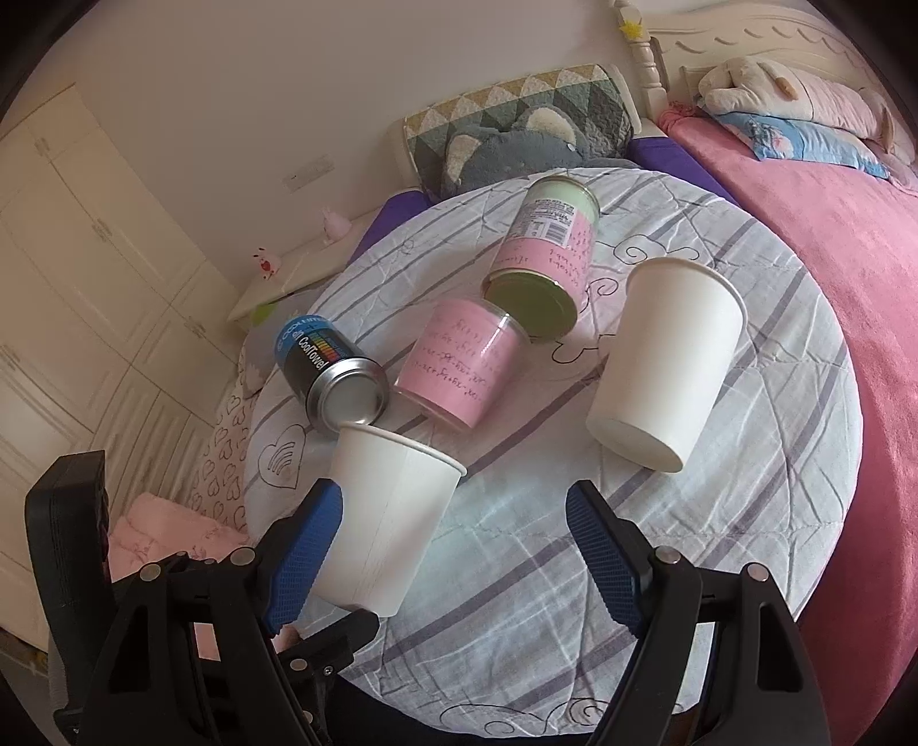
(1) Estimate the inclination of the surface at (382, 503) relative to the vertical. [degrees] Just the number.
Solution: 45
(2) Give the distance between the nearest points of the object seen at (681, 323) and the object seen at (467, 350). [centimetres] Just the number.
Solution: 5.9
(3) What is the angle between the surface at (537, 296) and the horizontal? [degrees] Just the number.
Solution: 88
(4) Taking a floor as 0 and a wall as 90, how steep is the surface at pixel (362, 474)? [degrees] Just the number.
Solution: 27
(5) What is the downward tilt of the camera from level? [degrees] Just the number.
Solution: 44
